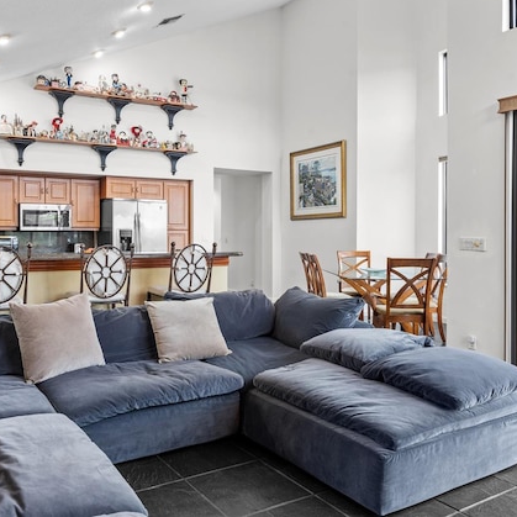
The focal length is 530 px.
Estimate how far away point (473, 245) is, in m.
4.395
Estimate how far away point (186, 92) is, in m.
7.660
